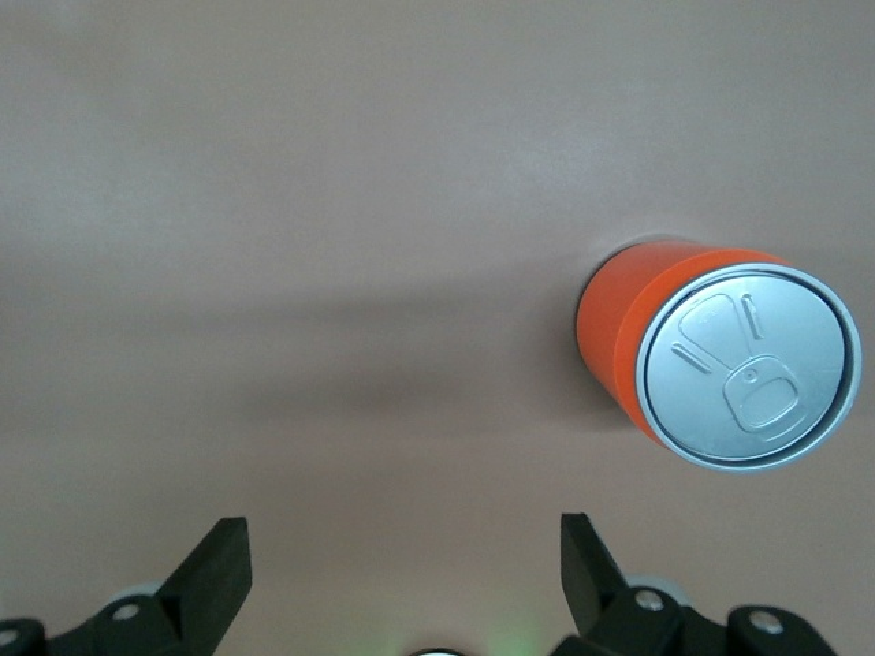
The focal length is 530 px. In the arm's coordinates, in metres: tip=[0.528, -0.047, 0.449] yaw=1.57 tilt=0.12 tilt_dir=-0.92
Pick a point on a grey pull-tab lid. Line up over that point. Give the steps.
Grey pull-tab lid: pixel (751, 366)
Spot straight below the gripper: (464, 307)
Offset right in the picture ≈ 0.224 m
Offset up in the picture ≈ -0.016 m
Picture right, in the arm's axes = (cos(yaw), sin(yaw)) = (cos(1.57), sin(1.57)) = (0.001, 1.000)
Picture up, in the arm's axes = (-sin(yaw), cos(yaw)) = (-1.000, 0.001)
Move = offset right * picture right + offset up * picture up = 0.224 * (0.001, 1.000) + (-0.016) * (-1.000, 0.001) = (0.016, 0.224) m
Goal = tip + move = (0.528, -0.047) + (0.016, 0.224) = (0.544, 0.177) m
Length of the move = sqrt(0.016^2 + 0.224^2) = 0.225 m
Already lined up (within 0.02 m)? 0.225 >= 0.02, so no
